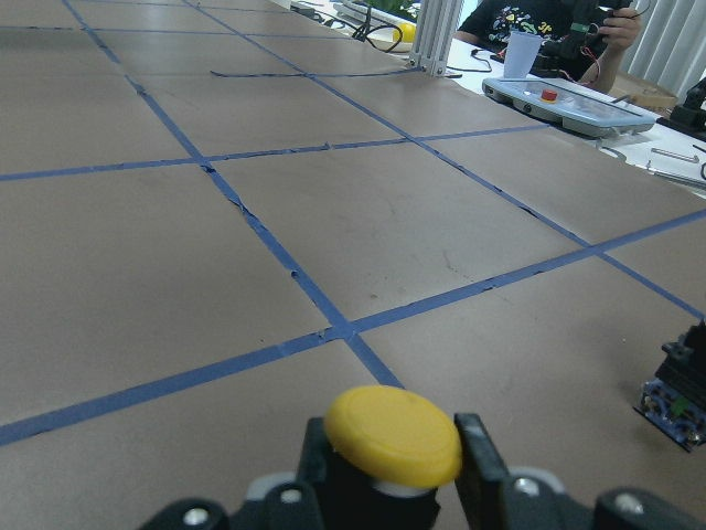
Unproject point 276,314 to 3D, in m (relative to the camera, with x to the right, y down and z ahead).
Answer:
(-0.045, 0.028, 0.294)

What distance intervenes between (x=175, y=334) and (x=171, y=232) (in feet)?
0.34

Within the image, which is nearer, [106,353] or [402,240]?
[106,353]

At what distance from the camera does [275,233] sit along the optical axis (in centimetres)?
36.6

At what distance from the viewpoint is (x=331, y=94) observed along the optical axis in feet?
2.20

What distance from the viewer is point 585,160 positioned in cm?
60.5

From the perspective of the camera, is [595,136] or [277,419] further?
[595,136]

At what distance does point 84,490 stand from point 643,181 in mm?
602

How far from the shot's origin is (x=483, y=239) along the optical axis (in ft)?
1.34

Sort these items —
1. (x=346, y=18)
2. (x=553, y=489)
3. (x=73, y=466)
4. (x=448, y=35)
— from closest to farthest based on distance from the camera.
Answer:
(x=553, y=489) → (x=73, y=466) → (x=448, y=35) → (x=346, y=18)

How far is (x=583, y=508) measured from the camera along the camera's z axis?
0.11 m

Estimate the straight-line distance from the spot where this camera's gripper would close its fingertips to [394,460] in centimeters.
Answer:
3.4

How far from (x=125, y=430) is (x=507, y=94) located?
3.366ft

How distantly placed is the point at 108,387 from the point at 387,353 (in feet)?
0.46

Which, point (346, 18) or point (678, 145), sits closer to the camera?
point (678, 145)

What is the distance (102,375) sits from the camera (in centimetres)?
23.9

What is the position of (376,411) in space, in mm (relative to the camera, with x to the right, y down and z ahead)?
(6, 41, 144)

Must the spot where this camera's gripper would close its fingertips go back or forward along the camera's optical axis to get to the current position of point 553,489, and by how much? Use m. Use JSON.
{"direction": "back", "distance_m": 0.046}

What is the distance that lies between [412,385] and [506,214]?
0.24 m

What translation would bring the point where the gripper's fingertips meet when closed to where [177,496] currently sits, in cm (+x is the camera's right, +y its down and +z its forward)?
(-8.0, 3.1, 3.7)

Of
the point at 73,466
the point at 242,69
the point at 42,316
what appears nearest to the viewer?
the point at 73,466

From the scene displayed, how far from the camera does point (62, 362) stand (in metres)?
0.24

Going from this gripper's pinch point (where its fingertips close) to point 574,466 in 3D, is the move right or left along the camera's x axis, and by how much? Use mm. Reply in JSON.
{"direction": "right", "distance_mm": 90}

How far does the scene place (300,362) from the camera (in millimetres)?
266

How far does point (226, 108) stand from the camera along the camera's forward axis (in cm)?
56.6

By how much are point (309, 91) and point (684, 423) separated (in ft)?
1.85

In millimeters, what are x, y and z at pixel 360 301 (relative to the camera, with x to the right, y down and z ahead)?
(3, 23, 315)
